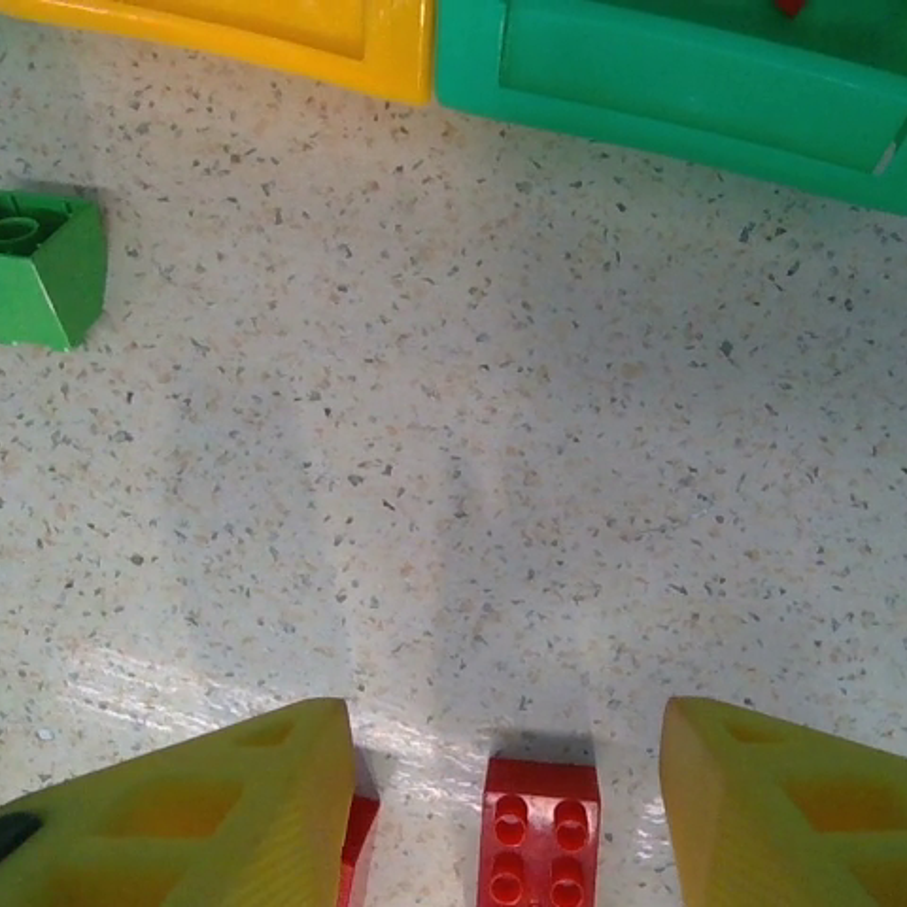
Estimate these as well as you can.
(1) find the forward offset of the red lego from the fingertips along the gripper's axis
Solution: 6.4 cm.
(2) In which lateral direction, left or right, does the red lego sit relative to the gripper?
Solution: Right.
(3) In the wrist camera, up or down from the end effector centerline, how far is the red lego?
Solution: Down 10.4 cm.
